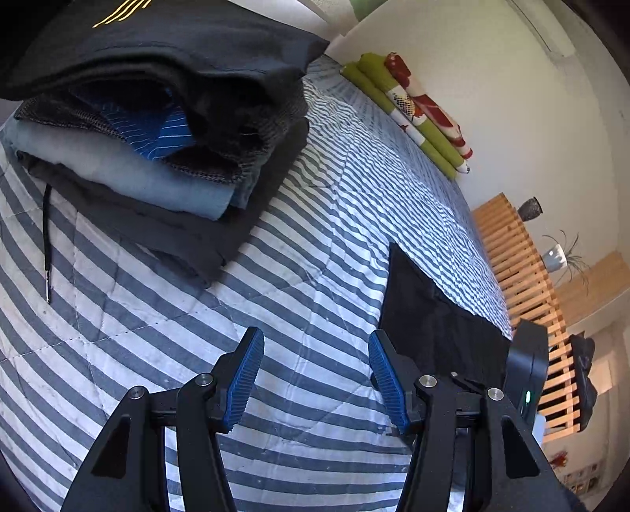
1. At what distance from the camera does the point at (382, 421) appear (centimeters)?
18.3
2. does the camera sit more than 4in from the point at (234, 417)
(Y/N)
N
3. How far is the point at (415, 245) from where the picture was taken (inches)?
15.2
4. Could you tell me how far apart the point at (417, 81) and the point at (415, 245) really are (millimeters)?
1062
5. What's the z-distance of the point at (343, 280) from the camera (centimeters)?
23.2
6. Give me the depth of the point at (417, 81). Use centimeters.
86.0
